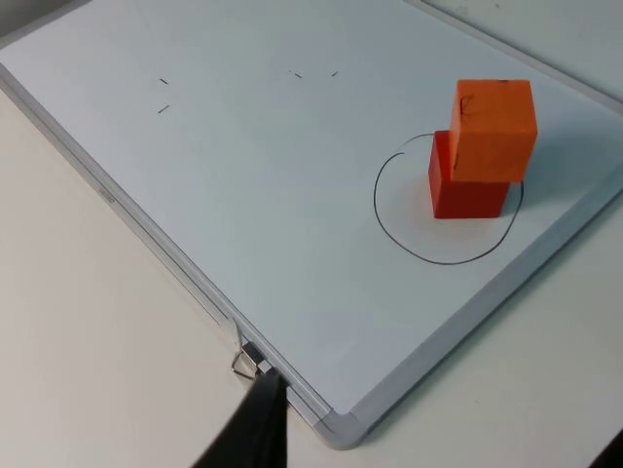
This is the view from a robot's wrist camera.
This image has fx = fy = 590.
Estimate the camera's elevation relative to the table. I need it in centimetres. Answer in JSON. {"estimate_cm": 39.0}
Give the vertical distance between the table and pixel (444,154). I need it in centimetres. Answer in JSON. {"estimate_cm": 5.8}
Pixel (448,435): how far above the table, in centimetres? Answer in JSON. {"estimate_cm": 0.0}
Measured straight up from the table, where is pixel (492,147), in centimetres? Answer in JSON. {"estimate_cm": 9.1}
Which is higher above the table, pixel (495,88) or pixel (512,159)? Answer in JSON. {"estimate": "pixel (495,88)"}
